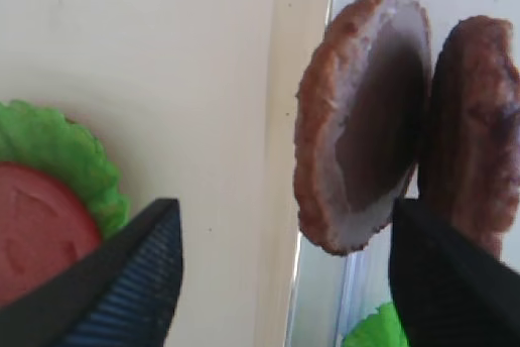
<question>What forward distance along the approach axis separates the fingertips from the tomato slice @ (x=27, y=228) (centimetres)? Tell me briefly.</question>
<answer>8.8 cm ahead.</answer>
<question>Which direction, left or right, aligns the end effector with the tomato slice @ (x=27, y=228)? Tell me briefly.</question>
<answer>Left, no doubt.</answer>
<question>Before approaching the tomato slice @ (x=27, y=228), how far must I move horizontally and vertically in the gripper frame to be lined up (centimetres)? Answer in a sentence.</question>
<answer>Move 11.6 cm left and 5.5 cm down.</answer>
